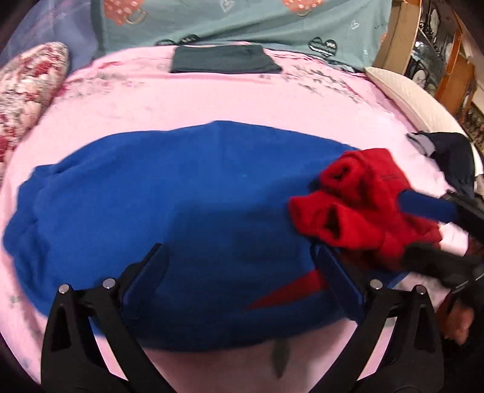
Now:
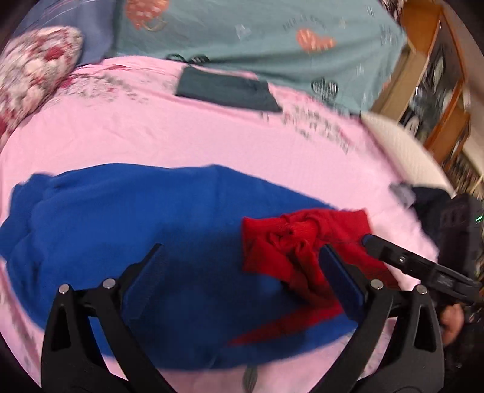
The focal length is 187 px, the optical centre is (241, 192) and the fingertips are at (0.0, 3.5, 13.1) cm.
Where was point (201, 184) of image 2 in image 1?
[204, 140]
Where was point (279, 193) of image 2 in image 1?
[290, 138]
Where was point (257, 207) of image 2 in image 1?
[269, 155]
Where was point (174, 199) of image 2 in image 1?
[175, 158]
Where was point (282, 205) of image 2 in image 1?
[296, 149]
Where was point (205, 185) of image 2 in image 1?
[208, 141]
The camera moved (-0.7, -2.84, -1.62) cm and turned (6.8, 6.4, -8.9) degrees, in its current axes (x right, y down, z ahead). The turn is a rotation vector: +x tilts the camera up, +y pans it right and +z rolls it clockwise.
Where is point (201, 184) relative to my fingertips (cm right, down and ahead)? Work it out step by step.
Match in image 1: (204, 140)
Lens distortion: too large to triangulate
Depth by eye ≈ 19.3 cm
Right of the camera ≈ -4.3 cm
Down from the camera ≈ -0.8 cm
Offset = (right, down, depth) - fingertips = (-4.3, -0.8, 19.3) - (0.0, 3.5, 13.1) = (-4.3, -4.3, 6.2) cm
Would the fingertips close on that exact spot? no
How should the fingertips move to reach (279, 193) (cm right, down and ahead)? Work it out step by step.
Match in image 1: (290, 138)
Lens distortion: too large to triangulate
Depth by eye ≈ 21.5 cm
Right of the camera = (x - centre x) × depth / focal length = (279 - 241) × 21.5 / 187 = 4.4 cm
Down from the camera = (y - centre y) × depth / focal length = (193 - 192) × 21.5 / 187 = 0.1 cm
Offset = (right, down, depth) - fingertips = (4.4, 0.1, 21.5) - (0.0, 3.5, 13.1) = (4.4, -3.4, 8.4) cm
Would the fingertips close on that exact spot? no
